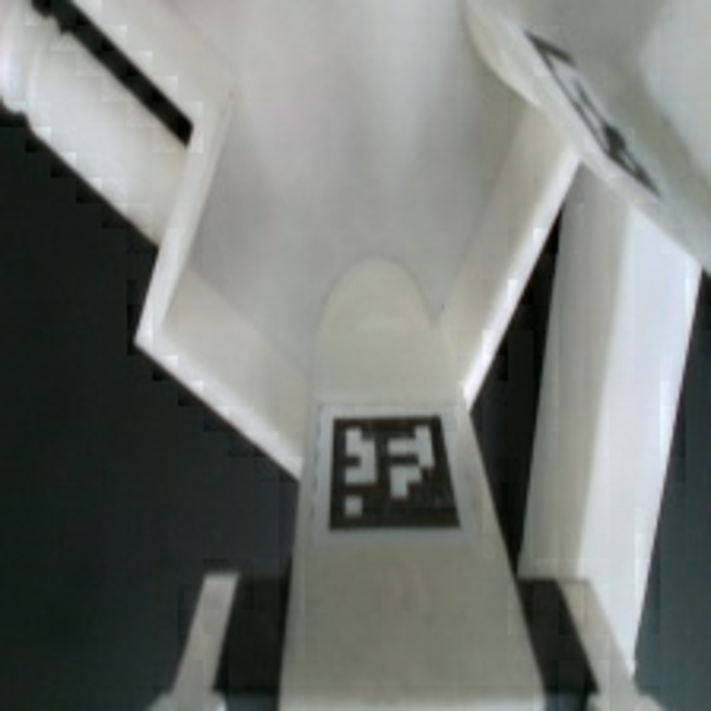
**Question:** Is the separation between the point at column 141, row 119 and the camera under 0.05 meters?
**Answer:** No

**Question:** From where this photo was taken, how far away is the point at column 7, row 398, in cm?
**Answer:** 13.9 centimeters

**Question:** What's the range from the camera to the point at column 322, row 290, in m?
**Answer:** 0.138 meters

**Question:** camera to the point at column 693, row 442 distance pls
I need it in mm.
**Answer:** 162 millimeters

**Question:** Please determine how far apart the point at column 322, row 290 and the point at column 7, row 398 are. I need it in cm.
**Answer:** 8.9 centimeters

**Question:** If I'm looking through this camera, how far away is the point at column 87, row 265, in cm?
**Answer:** 13.4 centimeters

